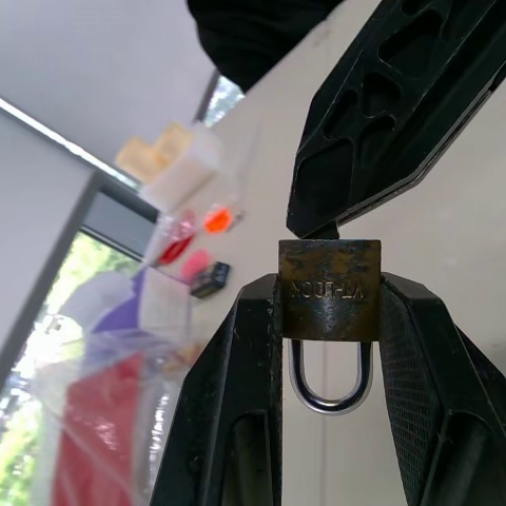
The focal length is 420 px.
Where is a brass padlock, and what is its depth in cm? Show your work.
Position in the image: (330, 290)
Edge pixels: (329, 240), (329, 341)
Size in the image = 341 - 240 = 101 px
Actual size ~ 2.2 cm
Distance from the camera = focal length * actual size / size in the image = 420 * 2.2 / 101 = 9.1 cm
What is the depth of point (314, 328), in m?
0.09
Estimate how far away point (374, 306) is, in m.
0.09
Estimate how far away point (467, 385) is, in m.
0.06
